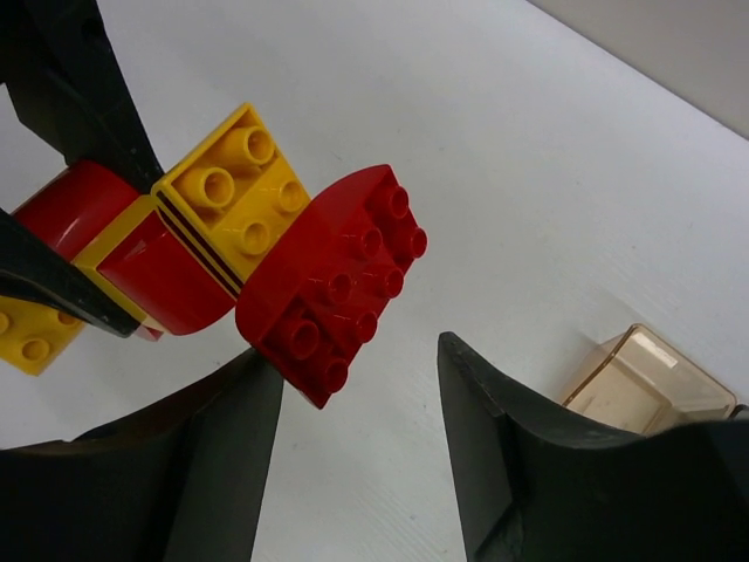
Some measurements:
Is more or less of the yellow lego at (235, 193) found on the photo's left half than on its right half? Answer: More.
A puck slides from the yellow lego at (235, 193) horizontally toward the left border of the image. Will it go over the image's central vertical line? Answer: No.
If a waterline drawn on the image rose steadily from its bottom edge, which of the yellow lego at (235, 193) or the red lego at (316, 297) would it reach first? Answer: The red lego.
